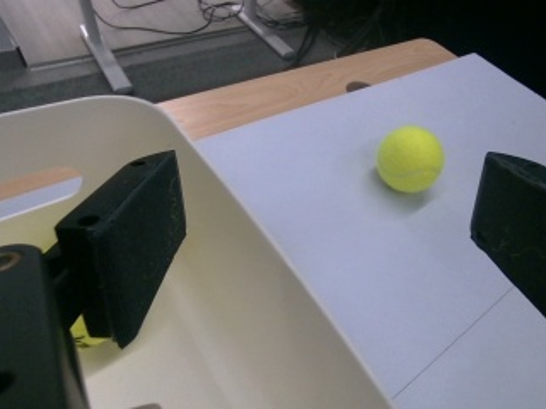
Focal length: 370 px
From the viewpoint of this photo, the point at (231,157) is 15.3 in away.
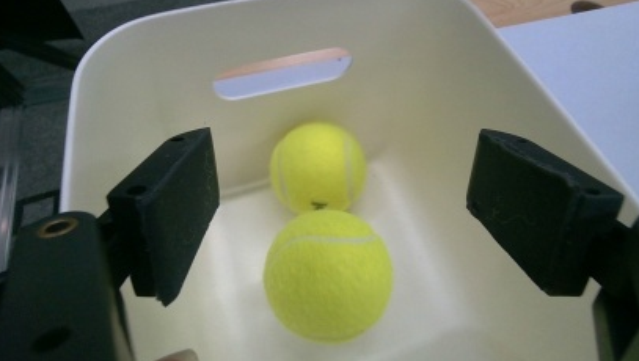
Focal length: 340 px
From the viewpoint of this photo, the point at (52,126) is 44.3 in away.
